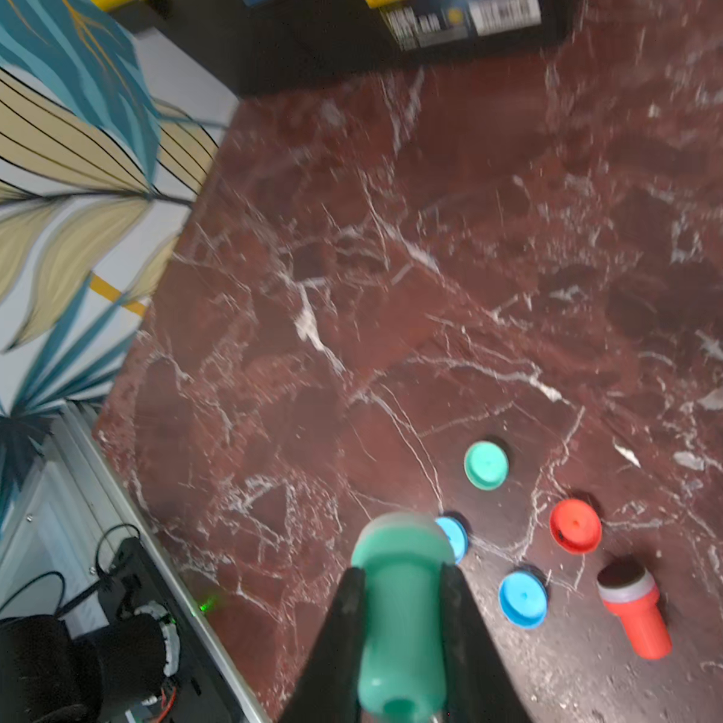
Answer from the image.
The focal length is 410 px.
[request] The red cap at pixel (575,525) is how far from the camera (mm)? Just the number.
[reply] 228
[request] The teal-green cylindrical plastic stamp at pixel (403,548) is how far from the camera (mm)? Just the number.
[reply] 93
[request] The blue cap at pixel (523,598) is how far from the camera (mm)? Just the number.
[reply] 235
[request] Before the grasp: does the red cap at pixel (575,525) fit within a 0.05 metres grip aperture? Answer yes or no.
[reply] Yes
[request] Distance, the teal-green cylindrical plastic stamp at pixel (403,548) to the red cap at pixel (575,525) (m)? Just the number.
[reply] 0.174
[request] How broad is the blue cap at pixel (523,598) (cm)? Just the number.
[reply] 2.8
